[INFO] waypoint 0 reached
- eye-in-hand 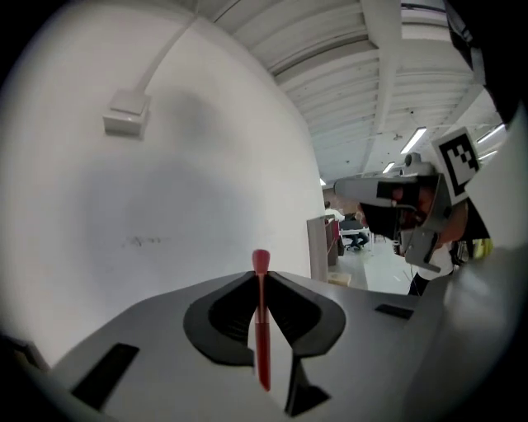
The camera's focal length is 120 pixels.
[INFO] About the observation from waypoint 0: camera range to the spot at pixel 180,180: 258 mm
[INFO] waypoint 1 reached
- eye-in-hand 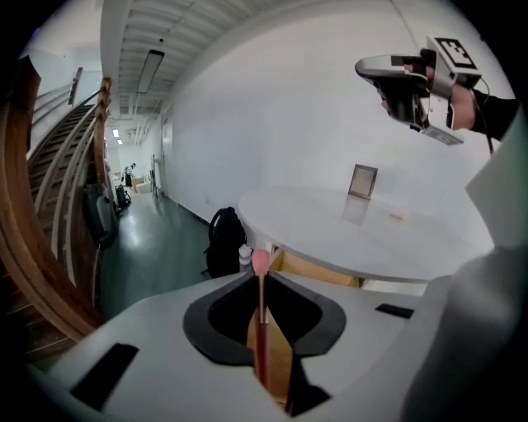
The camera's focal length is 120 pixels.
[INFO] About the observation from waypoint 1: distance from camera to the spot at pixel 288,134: 665 mm
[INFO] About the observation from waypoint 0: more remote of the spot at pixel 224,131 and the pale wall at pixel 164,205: the spot at pixel 224,131
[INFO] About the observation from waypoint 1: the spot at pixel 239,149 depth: 921 mm
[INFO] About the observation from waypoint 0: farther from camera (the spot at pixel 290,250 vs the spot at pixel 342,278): the spot at pixel 342,278
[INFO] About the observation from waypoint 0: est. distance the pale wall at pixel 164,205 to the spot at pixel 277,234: 452 mm
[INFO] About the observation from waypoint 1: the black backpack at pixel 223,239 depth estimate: 957 mm
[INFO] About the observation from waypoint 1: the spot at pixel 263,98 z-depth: 680 mm
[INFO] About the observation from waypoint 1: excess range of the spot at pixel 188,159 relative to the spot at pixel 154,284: 644 mm
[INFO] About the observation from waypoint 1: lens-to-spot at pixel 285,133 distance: 672 mm
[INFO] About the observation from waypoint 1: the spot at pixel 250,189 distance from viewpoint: 954 mm
